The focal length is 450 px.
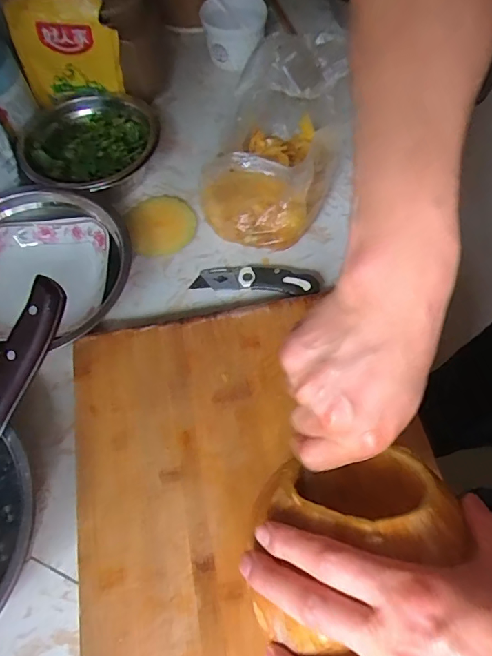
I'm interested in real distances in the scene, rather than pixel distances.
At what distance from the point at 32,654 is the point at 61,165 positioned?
49.3 centimetres

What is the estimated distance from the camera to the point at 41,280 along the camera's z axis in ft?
1.139

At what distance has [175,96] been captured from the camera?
643mm

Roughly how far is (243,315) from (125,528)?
0.739ft

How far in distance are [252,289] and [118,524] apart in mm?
270

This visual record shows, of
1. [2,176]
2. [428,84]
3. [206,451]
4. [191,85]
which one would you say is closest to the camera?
[428,84]

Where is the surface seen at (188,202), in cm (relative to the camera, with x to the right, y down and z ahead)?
(-7.3, -15.9, 57.2)

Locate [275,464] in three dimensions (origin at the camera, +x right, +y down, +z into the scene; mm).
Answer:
(26, 122, 400)

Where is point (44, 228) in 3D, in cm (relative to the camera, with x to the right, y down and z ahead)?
(-23.1, -11.4, 51.4)

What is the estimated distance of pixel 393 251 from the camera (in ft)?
0.774

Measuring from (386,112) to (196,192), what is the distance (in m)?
0.377

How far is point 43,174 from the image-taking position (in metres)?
0.523

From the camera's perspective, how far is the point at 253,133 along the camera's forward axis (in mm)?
528

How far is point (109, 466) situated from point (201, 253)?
0.262 metres

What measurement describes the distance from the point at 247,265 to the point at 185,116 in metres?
0.257

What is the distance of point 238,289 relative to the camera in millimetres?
509

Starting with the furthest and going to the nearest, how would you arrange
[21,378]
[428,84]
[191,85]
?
[191,85]
[21,378]
[428,84]

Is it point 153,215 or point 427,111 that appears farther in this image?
point 153,215

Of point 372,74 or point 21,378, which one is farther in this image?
point 21,378

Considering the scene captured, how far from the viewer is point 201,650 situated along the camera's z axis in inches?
13.41

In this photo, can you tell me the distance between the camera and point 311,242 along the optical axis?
1.782 feet

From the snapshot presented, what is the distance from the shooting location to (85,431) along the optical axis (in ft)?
1.373

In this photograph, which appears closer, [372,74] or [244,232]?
[372,74]
